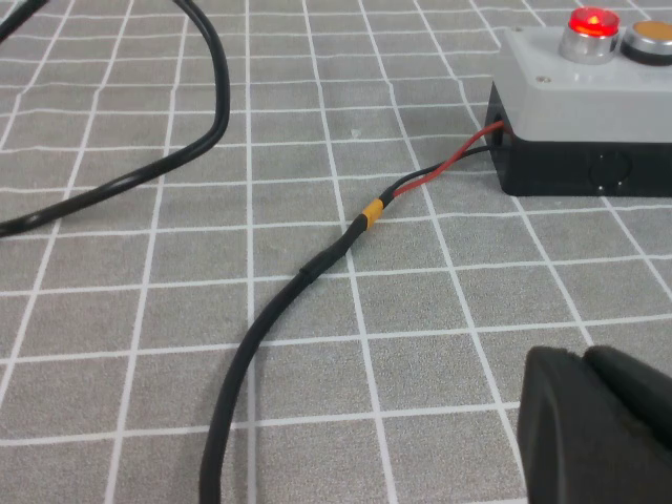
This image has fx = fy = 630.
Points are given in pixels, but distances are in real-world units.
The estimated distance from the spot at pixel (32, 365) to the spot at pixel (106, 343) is 3.0 cm.
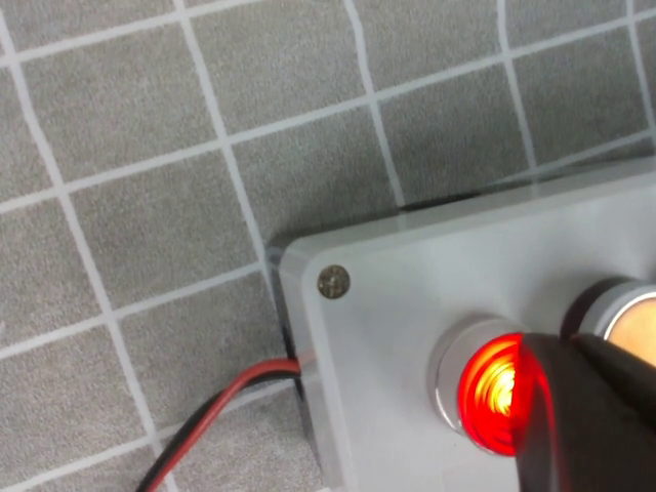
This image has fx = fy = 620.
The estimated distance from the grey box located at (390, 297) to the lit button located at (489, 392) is 2.6 cm.
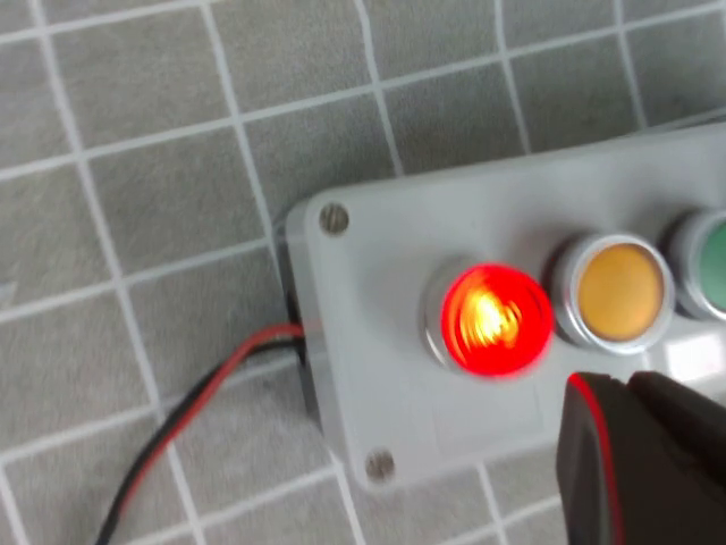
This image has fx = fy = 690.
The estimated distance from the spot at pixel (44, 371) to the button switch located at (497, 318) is 13.4 cm.
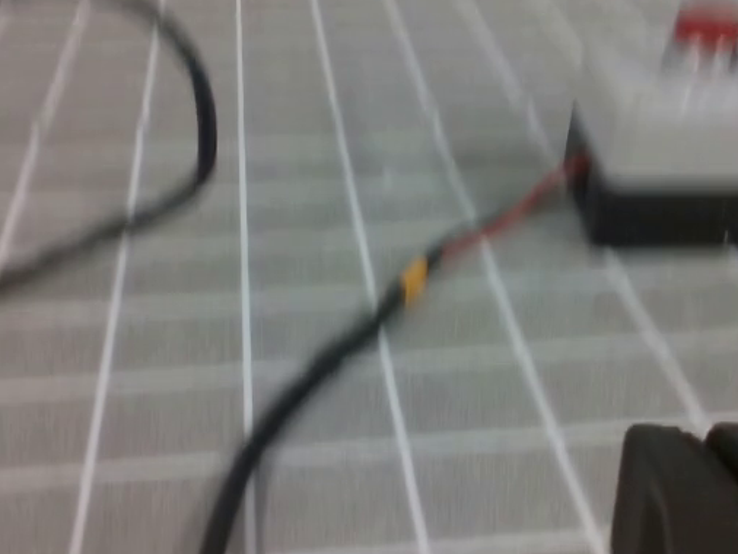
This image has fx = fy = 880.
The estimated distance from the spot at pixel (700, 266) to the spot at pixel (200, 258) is 19.8 cm.
